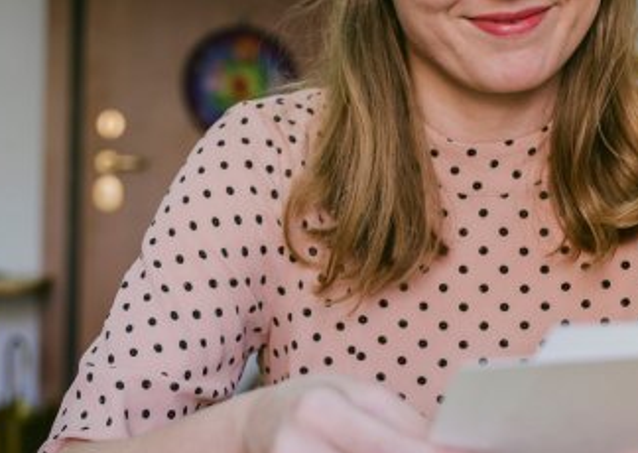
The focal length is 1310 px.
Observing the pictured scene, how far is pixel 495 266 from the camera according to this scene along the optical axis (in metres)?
1.17

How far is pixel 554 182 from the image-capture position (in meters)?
1.17

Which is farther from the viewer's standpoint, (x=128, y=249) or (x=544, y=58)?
(x=128, y=249)

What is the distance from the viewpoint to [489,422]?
2.05ft

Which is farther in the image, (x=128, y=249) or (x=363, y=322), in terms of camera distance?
(x=128, y=249)

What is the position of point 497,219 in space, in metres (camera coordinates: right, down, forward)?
(0.16, -0.01, 1.17)

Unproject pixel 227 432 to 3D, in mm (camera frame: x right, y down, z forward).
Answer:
(-58, 129, 835)

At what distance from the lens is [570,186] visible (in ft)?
3.81

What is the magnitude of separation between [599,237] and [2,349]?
10.3 ft

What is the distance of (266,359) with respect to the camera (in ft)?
4.02

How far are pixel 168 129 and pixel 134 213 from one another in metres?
0.28

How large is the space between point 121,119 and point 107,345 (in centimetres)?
300

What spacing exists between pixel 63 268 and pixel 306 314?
2921 millimetres

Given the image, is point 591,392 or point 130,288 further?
point 130,288

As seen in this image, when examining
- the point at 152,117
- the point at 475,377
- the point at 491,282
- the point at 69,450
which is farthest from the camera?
the point at 152,117

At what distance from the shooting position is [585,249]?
3.81 ft

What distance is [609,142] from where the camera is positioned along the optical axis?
3.82 ft

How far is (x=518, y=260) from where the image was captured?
1165 millimetres

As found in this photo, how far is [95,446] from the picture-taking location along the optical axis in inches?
37.9

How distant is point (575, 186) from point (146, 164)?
295 cm

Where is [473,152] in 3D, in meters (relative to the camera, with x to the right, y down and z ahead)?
(0.14, -0.07, 1.19)

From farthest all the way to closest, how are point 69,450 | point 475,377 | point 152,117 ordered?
point 152,117, point 69,450, point 475,377

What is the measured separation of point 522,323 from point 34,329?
3067 millimetres
